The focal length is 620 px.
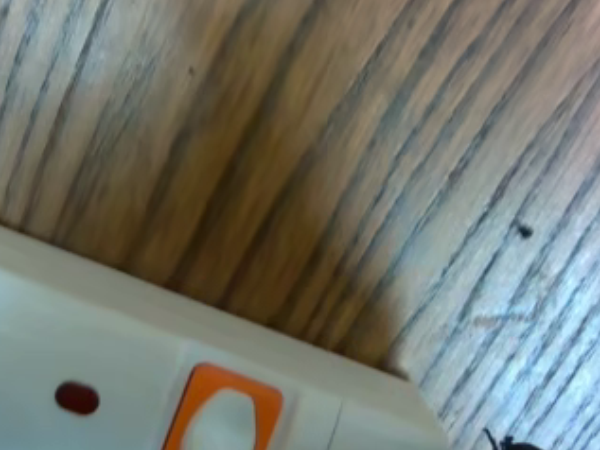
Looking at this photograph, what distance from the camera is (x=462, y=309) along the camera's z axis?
11.8 centimetres

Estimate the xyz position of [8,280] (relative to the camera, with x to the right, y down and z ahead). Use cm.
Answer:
(-4.4, 0.8, 8.7)

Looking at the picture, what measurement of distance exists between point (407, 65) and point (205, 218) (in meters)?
0.04

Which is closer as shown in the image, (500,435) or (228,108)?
(228,108)

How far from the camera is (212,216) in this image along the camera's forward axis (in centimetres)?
10.7

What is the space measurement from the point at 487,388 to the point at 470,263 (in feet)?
0.09

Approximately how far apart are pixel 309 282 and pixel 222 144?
0.097 ft

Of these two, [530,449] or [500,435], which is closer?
[530,449]

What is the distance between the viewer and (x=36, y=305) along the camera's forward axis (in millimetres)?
88

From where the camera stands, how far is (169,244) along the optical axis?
10.8cm

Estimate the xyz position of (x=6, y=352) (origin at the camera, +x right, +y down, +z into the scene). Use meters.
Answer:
(-0.044, 0.019, 0.086)

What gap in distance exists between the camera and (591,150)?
113 millimetres

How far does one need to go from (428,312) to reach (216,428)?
1.80 inches

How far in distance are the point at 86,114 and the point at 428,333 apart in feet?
0.24

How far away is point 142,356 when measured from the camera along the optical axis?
3.59 inches

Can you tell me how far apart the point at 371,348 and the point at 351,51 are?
0.05m

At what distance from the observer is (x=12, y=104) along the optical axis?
0.323ft

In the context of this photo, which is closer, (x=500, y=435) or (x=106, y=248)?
(x=106, y=248)

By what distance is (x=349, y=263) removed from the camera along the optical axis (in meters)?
0.11

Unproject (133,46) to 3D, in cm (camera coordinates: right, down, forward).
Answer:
(-2.7, -2.9, 9.9)

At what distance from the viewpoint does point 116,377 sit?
90 millimetres
